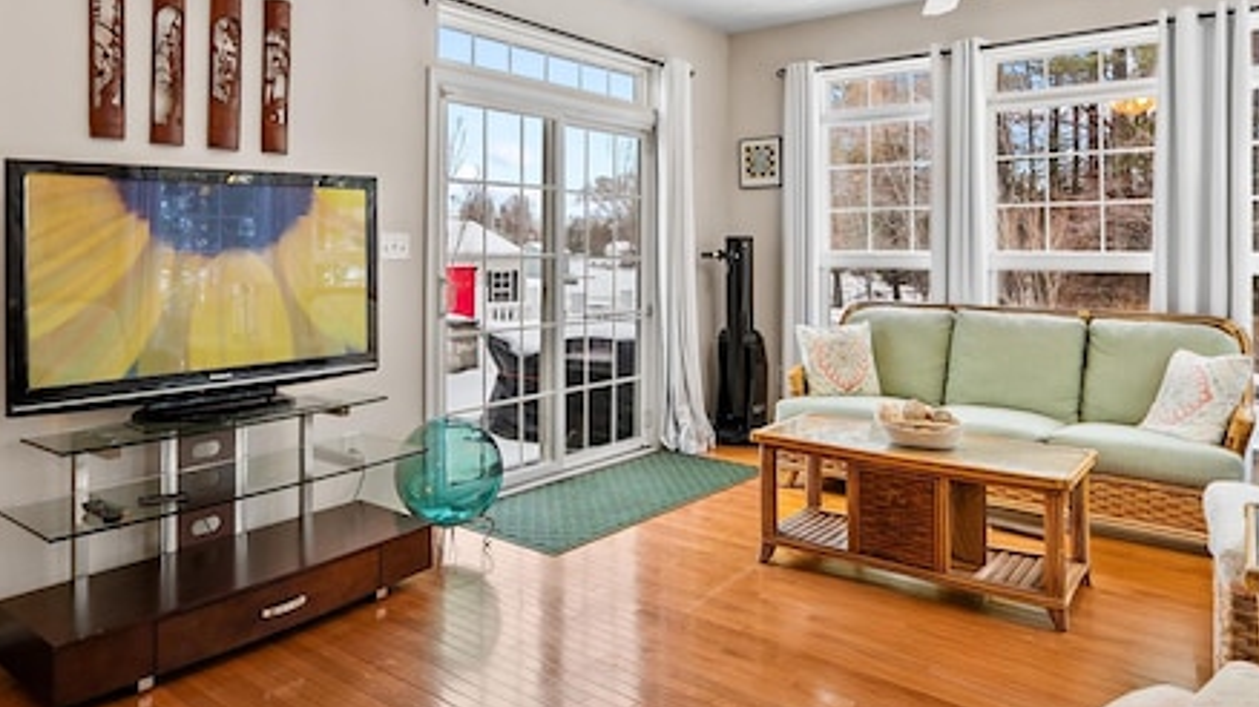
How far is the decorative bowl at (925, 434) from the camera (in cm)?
315.2
